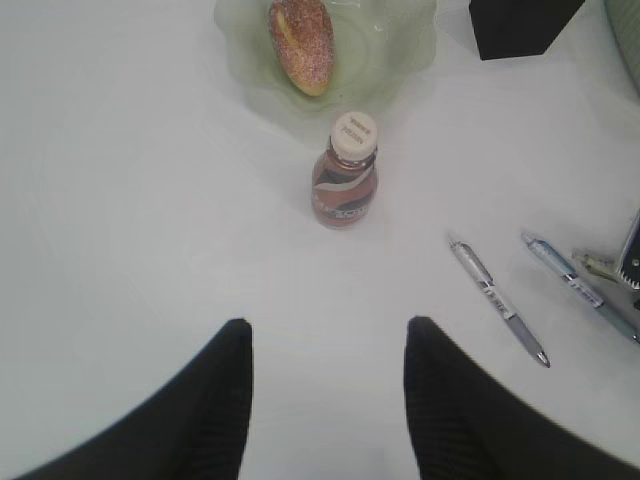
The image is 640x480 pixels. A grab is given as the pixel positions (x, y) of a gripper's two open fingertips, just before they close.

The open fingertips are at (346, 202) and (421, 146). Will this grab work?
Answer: No

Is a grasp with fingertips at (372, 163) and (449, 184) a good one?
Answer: No

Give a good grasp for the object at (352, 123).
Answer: [[311, 153], [388, 170]]

